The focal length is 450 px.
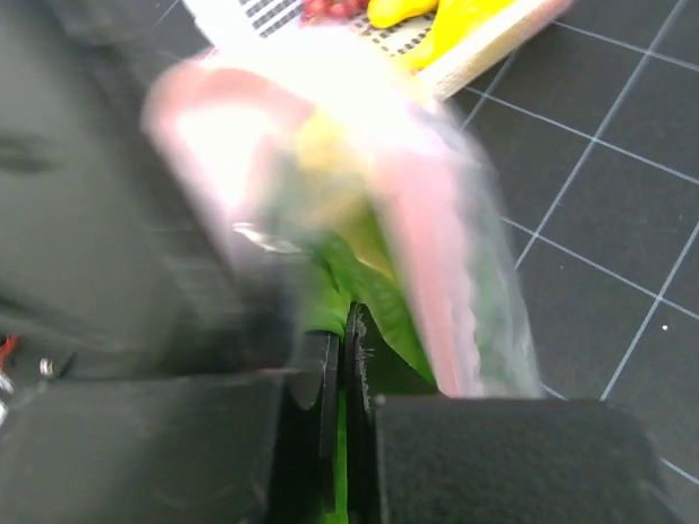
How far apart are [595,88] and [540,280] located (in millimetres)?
194

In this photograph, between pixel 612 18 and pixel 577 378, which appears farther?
pixel 612 18

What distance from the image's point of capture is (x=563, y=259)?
36.5cm

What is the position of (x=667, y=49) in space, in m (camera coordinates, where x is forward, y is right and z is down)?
(0.405, 0.295, -0.198)

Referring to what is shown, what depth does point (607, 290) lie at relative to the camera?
0.351m

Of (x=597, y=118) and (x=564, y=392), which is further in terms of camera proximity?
(x=597, y=118)

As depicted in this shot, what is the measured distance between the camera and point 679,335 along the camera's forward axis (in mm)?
332

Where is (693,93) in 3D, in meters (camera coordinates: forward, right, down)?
(0.387, 0.305, -0.150)

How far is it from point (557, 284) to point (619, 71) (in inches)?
8.55

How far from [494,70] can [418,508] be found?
0.472 m

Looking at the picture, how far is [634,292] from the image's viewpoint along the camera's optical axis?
34.7 centimetres

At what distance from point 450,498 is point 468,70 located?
42.5 centimetres

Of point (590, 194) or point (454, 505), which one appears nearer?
point (454, 505)

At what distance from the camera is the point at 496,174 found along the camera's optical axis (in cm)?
39.9

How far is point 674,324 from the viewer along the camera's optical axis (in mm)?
335

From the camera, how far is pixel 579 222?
37.2 centimetres

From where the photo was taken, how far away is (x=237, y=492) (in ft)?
0.105
